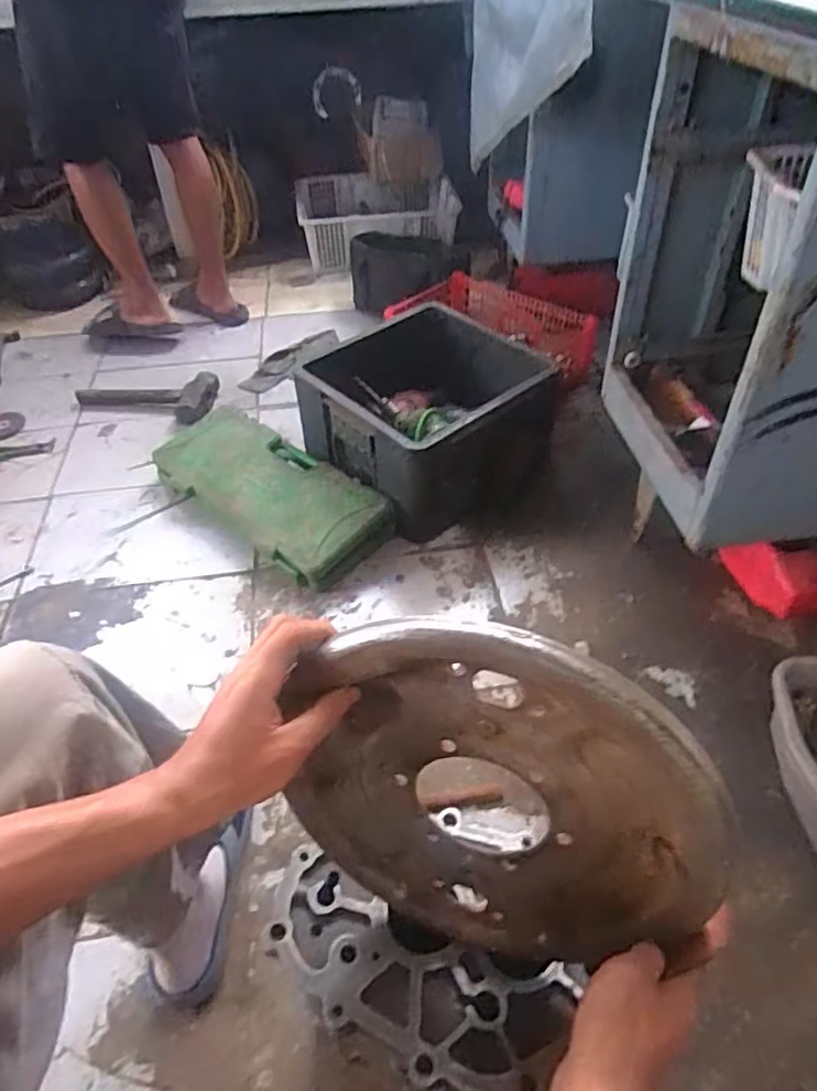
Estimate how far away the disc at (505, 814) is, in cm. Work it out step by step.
Edges: (279, 703), (731, 854)
True size ≈ 31.7 cm
Apparent size = √((731 - 279)² + (854 - 703)²) = 477 px
Focal length ≈ 680 px
Distance = focal length × true size / apparent size = 680 × 31.7 / 477 = 45.2 cm
